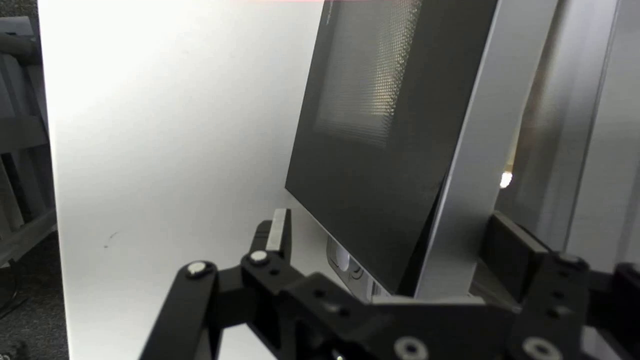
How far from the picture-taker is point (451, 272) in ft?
0.479

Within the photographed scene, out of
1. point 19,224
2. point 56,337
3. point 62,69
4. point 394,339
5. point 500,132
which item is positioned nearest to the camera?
point 394,339

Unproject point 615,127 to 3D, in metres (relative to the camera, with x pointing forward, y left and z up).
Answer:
(0.162, -0.142, 0.024)

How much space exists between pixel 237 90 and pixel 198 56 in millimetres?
47

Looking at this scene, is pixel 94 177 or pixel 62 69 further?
pixel 94 177

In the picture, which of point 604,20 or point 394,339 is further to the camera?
point 604,20

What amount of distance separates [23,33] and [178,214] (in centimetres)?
99.0

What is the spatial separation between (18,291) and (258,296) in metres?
1.456

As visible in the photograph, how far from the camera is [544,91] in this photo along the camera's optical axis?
172 millimetres

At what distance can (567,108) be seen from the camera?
0.535 feet

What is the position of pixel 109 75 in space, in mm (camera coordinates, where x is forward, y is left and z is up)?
(309, 185, 94)

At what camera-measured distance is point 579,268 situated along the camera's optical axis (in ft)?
0.347

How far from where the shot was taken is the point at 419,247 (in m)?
0.144

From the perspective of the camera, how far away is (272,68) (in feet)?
1.146

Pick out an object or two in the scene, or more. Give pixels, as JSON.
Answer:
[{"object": "microwave door", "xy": [380, 190]}]

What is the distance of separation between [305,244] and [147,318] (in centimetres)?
18.5

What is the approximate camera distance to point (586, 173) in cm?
16.2

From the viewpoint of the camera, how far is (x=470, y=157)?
0.443ft
